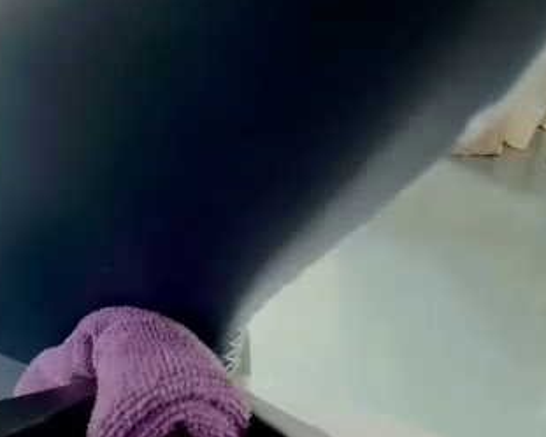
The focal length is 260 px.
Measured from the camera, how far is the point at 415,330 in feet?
2.047

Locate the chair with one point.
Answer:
(188,62)

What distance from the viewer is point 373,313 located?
0.660 meters

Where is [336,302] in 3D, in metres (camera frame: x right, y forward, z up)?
(0.166, 0.681, -0.208)

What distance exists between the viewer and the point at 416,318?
65.0 centimetres

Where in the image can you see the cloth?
[144, 420]

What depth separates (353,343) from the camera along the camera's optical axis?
0.597 meters

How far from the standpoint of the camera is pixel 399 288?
2.369 ft

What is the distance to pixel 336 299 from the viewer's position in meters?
0.691

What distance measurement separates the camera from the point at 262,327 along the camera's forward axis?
61.2cm

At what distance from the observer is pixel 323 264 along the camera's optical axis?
77.8 centimetres
